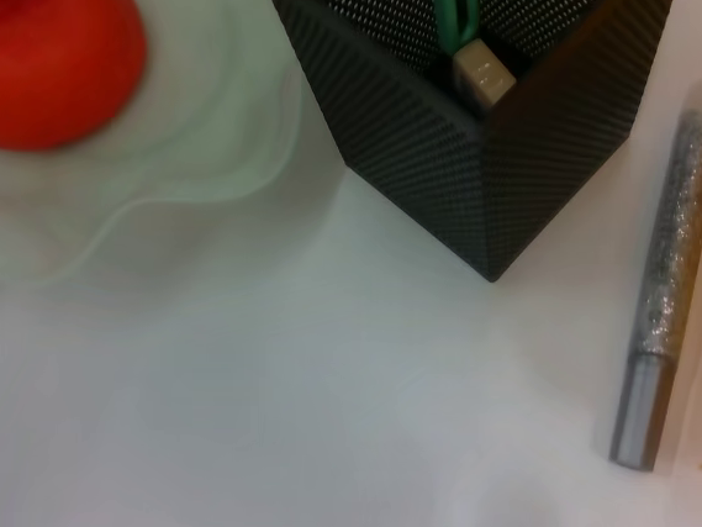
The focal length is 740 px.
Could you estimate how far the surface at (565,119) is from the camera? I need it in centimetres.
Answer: 19 cm
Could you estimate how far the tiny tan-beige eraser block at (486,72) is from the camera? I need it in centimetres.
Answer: 25 cm
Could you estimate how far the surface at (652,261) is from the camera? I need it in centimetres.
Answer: 24 cm
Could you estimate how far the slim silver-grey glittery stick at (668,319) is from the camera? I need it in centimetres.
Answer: 23 cm
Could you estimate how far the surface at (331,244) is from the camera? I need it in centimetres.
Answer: 26 cm
